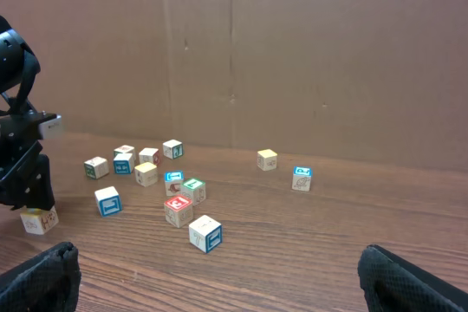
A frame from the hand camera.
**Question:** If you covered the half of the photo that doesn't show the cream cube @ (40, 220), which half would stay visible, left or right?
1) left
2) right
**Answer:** 1) left

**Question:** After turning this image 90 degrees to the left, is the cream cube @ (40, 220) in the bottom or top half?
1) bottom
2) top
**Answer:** 1) bottom

